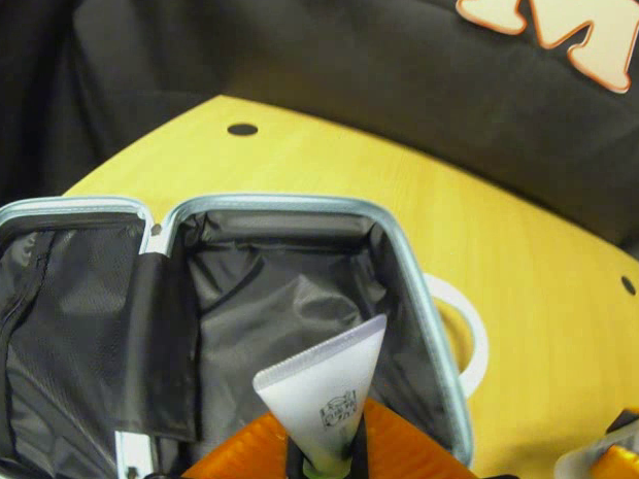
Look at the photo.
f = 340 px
Input: Out of the small white tube near (327,386) and the yellow table near (551,304), which is closer in?
Output: small white tube
Input: What's the range from the camera to the suitcase near (191,345)? I need it in cm. A rough figure will do.
Output: 24
Input: distance camera pixel (273,212)
I need it in cm. A rough figure will do.
Output: 33
Input: What's the distance to pixel (591,413) from the camera position? I need it in cm. A rough figure will do.
Output: 26
Input: Camera-to-pixel (126,128) range? I need it in cm. A rough figure will do.
Output: 72
